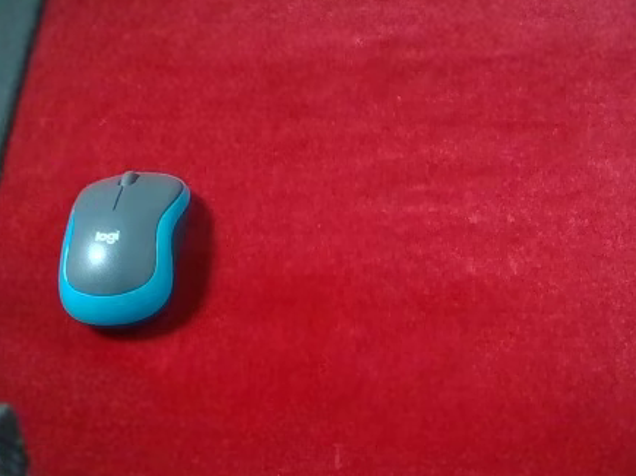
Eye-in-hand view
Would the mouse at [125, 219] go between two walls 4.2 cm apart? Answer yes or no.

no

